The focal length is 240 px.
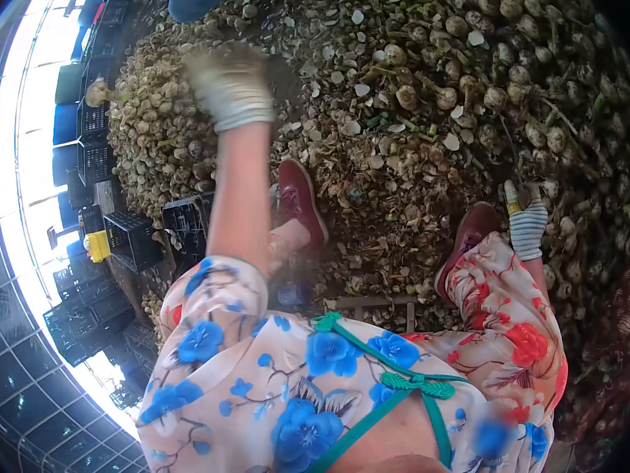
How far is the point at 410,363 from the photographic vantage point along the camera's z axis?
19.4 centimetres

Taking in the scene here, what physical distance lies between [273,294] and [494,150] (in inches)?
29.84

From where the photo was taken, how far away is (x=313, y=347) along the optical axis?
0.200 metres

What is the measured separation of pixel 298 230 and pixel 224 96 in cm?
35.6

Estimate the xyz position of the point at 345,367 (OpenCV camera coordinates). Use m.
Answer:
(0.028, 0.117, 0.192)

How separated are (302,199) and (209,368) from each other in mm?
476

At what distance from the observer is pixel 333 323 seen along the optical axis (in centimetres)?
22.9

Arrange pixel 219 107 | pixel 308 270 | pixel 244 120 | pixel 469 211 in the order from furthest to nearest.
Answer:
pixel 308 270
pixel 469 211
pixel 244 120
pixel 219 107

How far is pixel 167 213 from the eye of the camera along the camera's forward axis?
2.387ft

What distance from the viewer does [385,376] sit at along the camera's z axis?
0.176 metres

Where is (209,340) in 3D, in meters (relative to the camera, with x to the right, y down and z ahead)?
(-0.085, 0.084, 0.169)

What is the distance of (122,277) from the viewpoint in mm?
1980

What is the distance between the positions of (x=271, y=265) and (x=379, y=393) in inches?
13.70

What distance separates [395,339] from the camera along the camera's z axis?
0.225 m

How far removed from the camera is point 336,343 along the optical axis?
214mm

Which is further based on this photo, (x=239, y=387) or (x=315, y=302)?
(x=315, y=302)

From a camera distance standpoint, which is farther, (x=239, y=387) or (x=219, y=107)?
(x=219, y=107)

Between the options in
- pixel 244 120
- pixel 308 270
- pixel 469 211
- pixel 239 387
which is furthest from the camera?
pixel 308 270

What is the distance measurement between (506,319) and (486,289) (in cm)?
11.5

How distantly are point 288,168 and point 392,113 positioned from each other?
0.287m

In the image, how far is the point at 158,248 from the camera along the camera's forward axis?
143.9 centimetres

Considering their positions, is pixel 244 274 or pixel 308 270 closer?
pixel 244 274

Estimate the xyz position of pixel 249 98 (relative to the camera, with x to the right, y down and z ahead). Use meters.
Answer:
(-0.079, -0.168, 0.253)
